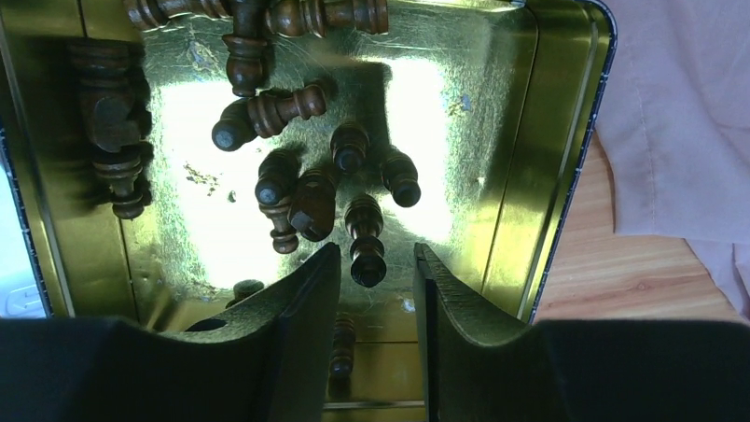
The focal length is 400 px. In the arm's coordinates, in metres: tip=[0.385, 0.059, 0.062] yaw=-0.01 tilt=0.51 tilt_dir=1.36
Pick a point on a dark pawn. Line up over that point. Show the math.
Dark pawn: at (364, 213)
Where the gripper would land: (375, 254)
Offset right in the image ≈ -0.003 m
Offset up in the image ≈ 0.005 m
Image right, in the arm's axes = (cos(yaw), sin(yaw)) = (cos(-0.01), sin(-0.01)) = (1.000, -0.010)
Image up, in the arm's axes = (-sin(yaw), cos(yaw)) = (0.010, 1.000)
Move = offset right × image right + offset up × image up = -0.003 × (1.000, -0.010) + 0.005 × (0.010, 1.000) = (-0.003, 0.005) m
New position = tip + move = (0.385, 0.059) + (-0.003, 0.005) = (0.382, 0.064) m
Length of the move = √((-0.003)² + 0.005²) = 0.006 m
Lined up before moving (within 0.02 m)? 0.006 < 0.02, so yes
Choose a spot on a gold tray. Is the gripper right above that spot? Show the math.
Gold tray: at (476, 83)
Where the gripper would land: (375, 254)
Offset right in the image ≈ 0.045 m
Offset up in the image ≈ 0.057 m
Image right, in the arm's axes = (cos(yaw), sin(yaw)) = (cos(-0.01), sin(-0.01)) = (1.000, -0.010)
Image up, in the arm's axes = (-sin(yaw), cos(yaw)) = (0.010, 1.000)
Move = offset right × image right + offset up × image up = 0.045 × (1.000, -0.010) + 0.057 × (0.010, 1.000) = (0.046, 0.057) m
New position = tip + move = (0.385, 0.059) + (0.046, 0.057) = (0.431, 0.116) m
Length of the move = √(0.046² + 0.057²) = 0.073 m
Lined up (within 0.02 m)? 0.073 ≥ 0.02, so no
